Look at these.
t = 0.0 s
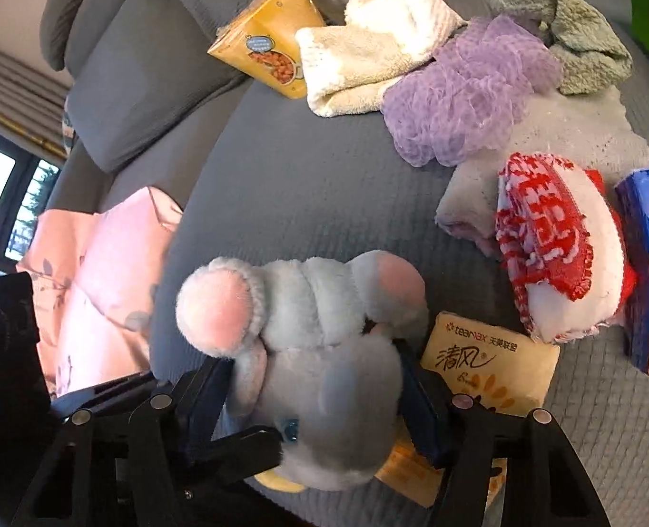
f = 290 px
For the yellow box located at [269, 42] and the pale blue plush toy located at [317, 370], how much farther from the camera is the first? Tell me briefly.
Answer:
It's 0.118 m deeper.
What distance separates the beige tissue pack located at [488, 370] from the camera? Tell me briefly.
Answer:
The depth is 0.086 m.
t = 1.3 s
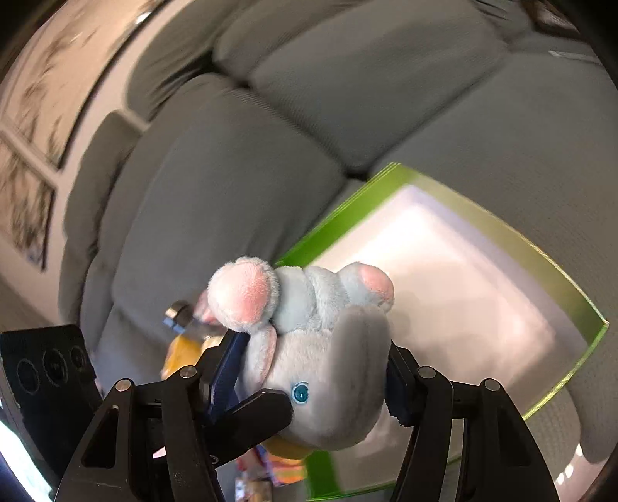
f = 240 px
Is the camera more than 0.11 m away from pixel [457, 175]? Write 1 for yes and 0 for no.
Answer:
1
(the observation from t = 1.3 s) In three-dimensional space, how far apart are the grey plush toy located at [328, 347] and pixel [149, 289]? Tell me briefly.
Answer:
Around 0.567 m.
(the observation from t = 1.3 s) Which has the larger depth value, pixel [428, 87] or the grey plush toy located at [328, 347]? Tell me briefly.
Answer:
Probably pixel [428, 87].
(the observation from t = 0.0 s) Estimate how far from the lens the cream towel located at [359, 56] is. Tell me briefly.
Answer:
Around 0.172 m.
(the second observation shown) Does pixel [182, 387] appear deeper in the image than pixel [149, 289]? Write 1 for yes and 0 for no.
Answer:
0
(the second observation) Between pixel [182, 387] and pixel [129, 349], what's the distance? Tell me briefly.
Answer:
That's roughly 0.771 m.
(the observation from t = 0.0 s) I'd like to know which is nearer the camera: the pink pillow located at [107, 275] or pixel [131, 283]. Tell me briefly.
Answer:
Pixel [131, 283], I think.
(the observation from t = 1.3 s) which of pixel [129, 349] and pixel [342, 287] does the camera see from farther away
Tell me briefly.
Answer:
Farther: pixel [129, 349]
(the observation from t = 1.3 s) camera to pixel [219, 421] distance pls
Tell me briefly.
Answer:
Maybe 0.070 m.
